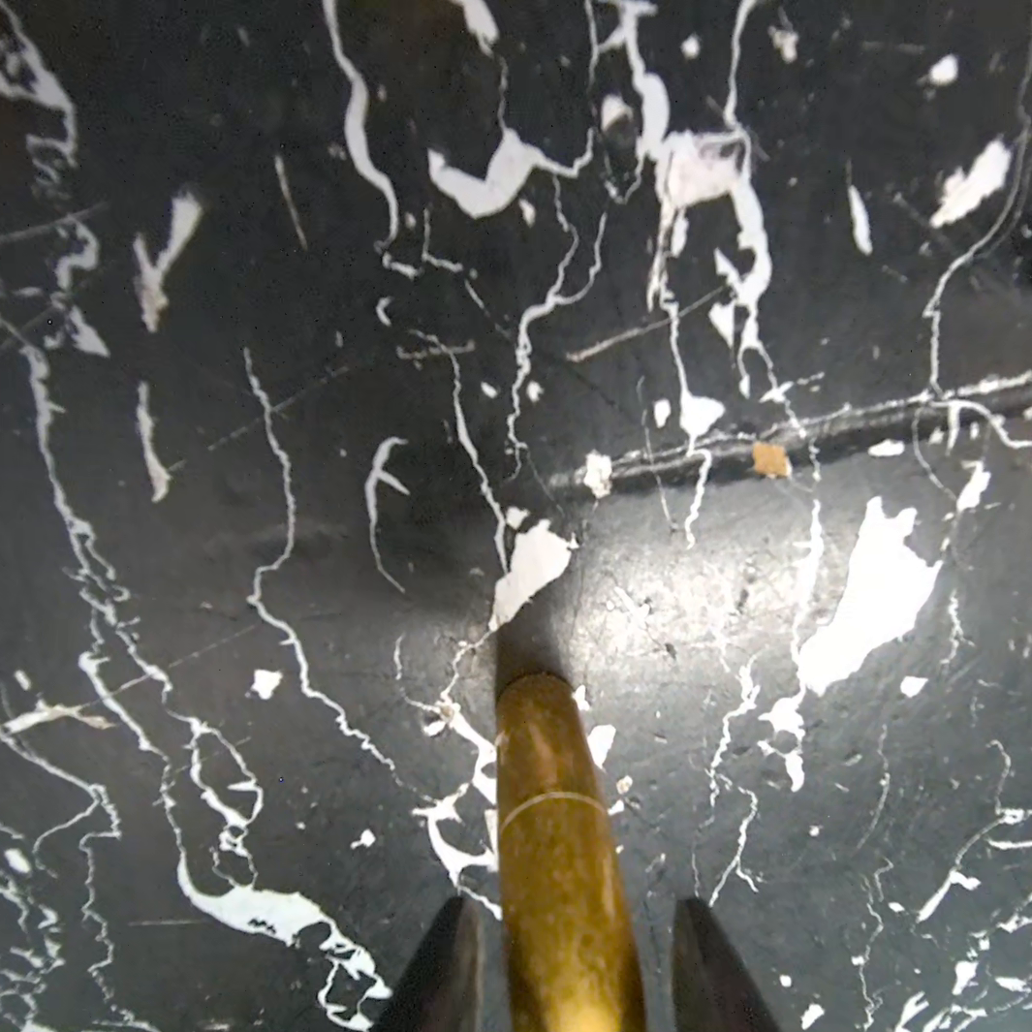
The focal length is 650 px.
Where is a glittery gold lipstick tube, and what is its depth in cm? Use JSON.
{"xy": [577, 983], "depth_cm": 8.3}
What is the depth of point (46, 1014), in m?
0.151
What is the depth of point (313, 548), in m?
0.117
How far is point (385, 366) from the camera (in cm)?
10.7
